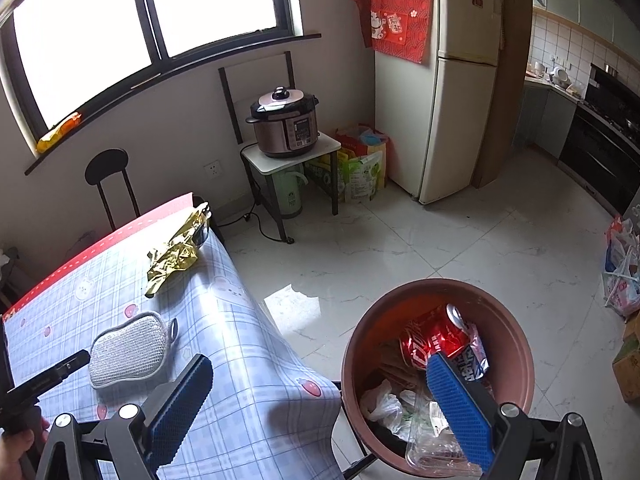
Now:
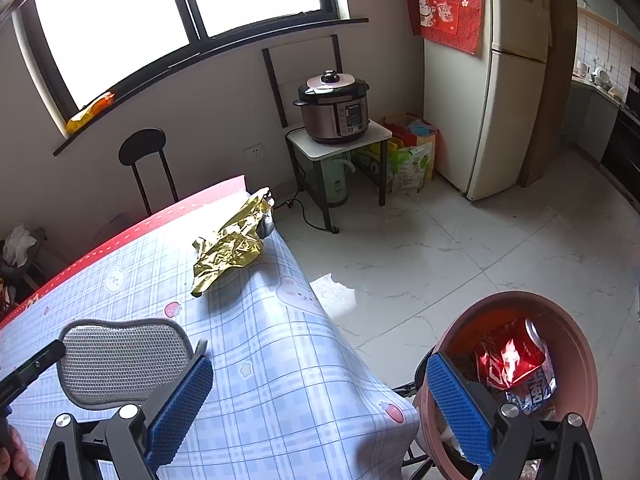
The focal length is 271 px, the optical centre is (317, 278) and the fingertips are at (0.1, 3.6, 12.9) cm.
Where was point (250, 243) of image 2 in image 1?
[189, 250]
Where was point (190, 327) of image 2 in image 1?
[145, 323]
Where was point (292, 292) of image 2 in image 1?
[224, 288]
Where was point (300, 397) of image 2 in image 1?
[224, 370]
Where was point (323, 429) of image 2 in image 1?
[242, 395]
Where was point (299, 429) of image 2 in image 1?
[224, 397]
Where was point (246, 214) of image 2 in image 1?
[189, 226]
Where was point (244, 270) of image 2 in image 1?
[186, 273]
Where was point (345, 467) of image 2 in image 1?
[258, 426]
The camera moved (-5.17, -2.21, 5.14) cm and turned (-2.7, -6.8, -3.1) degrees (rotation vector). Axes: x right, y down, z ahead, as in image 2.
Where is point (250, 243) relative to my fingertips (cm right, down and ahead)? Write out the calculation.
In image 1: (189, 250)
Lens distortion: too large to triangulate
Depth ≈ 28.7 cm
Right of the camera ≈ -7.4 cm
Down from the camera ≈ -3.8 cm
From the fingertips = (right, down, depth) − fingertips = (-7.4, -3.8, 28.7) − (0.1, 3.6, 12.9) = (-7.5, -7.4, 15.8) cm
Between the fingers? no
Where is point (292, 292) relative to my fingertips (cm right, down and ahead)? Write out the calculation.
In image 1: (224, 288)
Lens distortion: too large to triangulate
Depth ≈ 28.3 cm
Right of the camera = (x − centre x) × depth ÷ focal length = (292 − 317) × 28.3 ÷ 271 = -2.6 cm
Down from the camera = (y − centre y) × depth ÷ focal length = (292 − 278) × 28.3 ÷ 271 = 1.5 cm
From the fingertips = (right, down, depth) − fingertips = (-2.6, 1.5, 28.3) − (0.1, 3.6, 12.9) = (-2.7, -2.1, 15.4) cm
Between the fingers? no
